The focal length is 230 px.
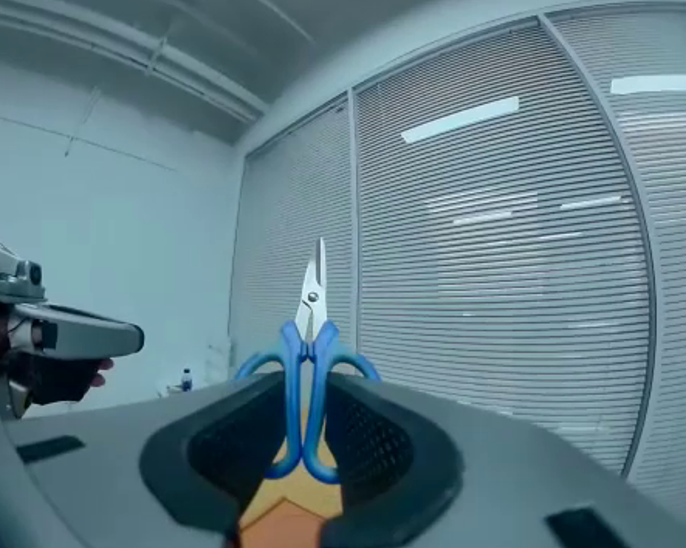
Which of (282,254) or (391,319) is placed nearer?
(391,319)

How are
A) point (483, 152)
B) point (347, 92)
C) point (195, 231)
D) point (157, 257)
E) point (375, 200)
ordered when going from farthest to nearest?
point (195, 231), point (157, 257), point (347, 92), point (375, 200), point (483, 152)

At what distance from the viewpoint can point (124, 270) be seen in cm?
123.9

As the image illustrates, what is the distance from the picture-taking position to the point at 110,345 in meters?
0.120

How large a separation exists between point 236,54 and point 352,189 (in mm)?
2148

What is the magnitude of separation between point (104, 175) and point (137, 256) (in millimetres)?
658

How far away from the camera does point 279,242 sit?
4.617 feet

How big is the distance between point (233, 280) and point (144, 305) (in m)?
0.697

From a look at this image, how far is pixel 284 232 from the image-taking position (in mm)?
1390

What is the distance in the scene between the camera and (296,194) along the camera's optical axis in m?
1.368

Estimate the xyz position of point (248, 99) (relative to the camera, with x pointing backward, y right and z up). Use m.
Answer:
(-1.572, -0.762, 1.468)

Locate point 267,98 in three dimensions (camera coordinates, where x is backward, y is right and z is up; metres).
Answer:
(-1.732, -0.654, 1.600)

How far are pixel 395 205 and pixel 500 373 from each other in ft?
2.472

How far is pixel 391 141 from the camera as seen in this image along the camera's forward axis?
39.97 inches

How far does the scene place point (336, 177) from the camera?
47.07 inches

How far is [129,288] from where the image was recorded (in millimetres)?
1262

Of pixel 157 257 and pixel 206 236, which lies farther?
pixel 206 236

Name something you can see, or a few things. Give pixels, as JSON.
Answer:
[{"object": "scissors", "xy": [308, 383]}]
